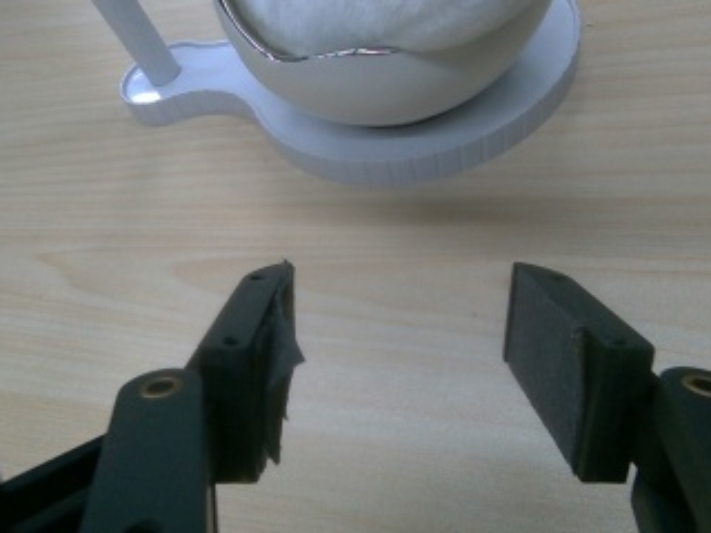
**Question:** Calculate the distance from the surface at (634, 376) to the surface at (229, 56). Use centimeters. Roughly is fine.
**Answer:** 27

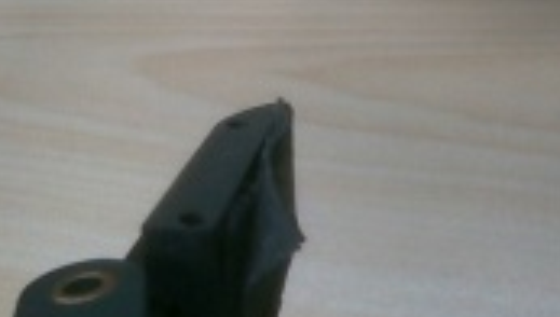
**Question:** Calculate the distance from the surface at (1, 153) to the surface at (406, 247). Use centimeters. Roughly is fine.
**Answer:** 13

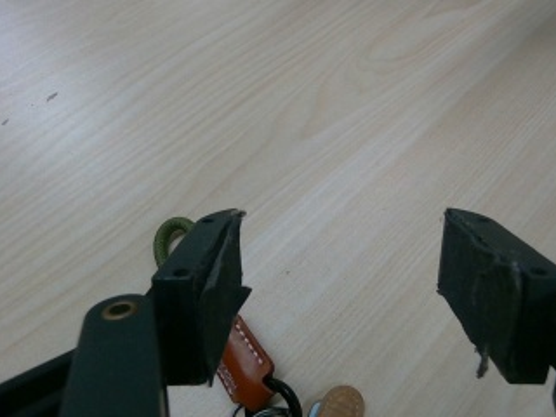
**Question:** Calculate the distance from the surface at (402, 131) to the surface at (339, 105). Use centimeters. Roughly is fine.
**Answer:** 5

